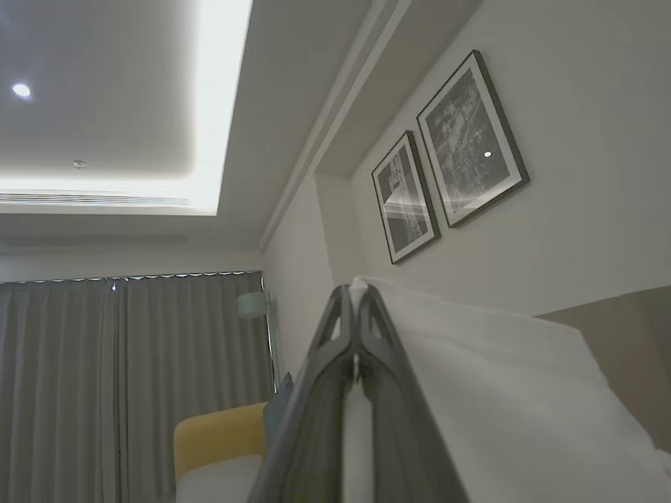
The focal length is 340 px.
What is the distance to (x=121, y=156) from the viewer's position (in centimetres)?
252.0

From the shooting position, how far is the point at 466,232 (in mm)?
1467

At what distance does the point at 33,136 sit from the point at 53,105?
1.254 ft

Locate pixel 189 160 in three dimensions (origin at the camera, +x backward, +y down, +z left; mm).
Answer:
(-2666, -692, 1104)

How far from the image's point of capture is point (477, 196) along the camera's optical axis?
136.3 cm

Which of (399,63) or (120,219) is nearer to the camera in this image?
(399,63)

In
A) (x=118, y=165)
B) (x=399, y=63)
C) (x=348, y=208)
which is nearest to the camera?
(x=399, y=63)

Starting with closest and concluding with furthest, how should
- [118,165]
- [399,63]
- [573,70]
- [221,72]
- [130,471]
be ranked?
[573,70]
[399,63]
[221,72]
[118,165]
[130,471]

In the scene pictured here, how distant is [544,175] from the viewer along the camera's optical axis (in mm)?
1126

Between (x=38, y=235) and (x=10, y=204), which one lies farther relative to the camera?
(x=38, y=235)

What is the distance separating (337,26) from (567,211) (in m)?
1.32

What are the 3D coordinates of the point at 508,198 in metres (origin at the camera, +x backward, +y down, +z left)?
(-1.263, -0.200, -0.653)

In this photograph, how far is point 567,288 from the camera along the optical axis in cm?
105.8

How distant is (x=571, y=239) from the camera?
1048 millimetres

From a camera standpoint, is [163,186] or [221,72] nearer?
[221,72]

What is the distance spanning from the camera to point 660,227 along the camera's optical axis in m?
0.83

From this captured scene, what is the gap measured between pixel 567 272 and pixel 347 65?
4.711ft

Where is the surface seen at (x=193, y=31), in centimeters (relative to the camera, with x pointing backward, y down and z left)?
(-168.9, -106.0, 68.0)

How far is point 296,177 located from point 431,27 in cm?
141.4

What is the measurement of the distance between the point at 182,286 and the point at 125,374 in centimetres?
99.6

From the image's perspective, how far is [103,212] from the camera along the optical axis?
2.90m

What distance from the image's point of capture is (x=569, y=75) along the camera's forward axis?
1042mm

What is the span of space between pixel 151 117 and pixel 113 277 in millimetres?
1987
